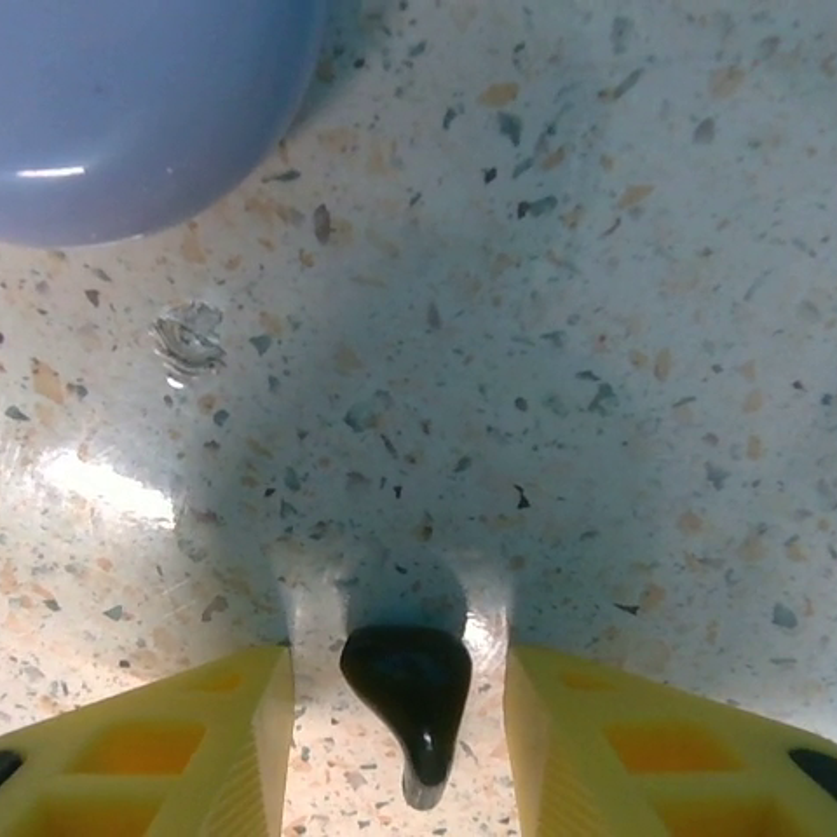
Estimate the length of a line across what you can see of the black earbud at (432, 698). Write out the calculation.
True size ~ 1.2 cm
Endpoints: (384, 723), (471, 679)
Apparent size = sqrt((471 - 384)**2 + (723 - 679)**2) = 97 px
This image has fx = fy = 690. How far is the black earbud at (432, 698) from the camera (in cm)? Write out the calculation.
Depth = focal length * true size / apparent size = 690 * 1.2 / 97 = 8.5 cm
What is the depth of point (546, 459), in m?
0.08
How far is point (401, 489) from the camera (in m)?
0.08
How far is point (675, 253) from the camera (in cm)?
7.1
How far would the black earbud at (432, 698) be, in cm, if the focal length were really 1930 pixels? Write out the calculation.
Depth = focal length * true size / apparent size = 1930 * 1.2 / 97 = 23.9 cm
